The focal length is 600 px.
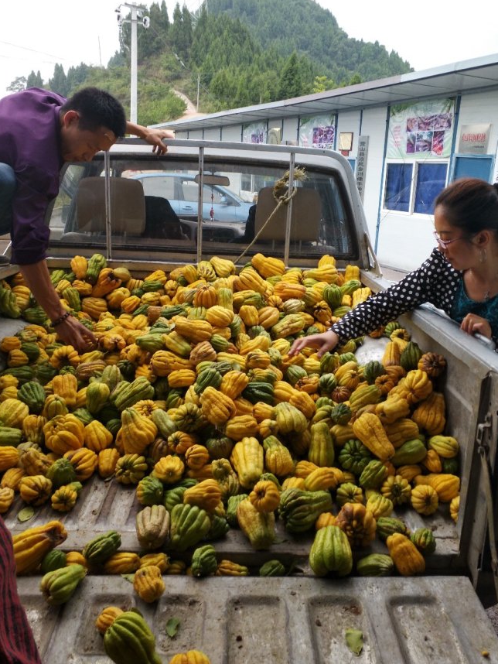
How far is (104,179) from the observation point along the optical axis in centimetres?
494

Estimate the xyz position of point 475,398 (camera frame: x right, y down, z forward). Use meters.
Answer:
(0.92, 0.27, 2.42)

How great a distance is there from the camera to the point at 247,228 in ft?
17.3

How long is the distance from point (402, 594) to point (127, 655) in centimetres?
101

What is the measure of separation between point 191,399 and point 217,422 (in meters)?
0.24

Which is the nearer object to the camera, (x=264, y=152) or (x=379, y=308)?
(x=379, y=308)

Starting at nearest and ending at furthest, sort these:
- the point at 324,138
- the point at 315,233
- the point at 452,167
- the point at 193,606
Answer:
the point at 193,606 → the point at 315,233 → the point at 452,167 → the point at 324,138

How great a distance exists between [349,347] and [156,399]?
4.20 feet

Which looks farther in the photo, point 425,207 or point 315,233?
point 425,207

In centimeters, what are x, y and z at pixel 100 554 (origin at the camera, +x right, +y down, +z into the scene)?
(-58, 88, 240)

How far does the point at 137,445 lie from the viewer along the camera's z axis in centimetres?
303

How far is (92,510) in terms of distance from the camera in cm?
277

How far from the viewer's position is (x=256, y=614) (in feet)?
7.04

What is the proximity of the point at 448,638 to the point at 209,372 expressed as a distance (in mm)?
1738

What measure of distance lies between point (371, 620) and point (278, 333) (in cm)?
220

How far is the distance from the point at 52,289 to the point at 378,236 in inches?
670

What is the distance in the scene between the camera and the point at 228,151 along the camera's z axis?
5288 mm

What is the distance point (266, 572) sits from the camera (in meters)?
2.39

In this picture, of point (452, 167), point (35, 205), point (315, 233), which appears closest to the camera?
point (35, 205)

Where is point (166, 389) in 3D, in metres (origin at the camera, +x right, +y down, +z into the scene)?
(-0.48, 0.33, 3.52)

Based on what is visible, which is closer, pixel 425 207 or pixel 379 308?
pixel 379 308

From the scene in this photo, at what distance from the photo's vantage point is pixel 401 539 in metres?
2.44

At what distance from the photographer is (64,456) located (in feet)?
9.83
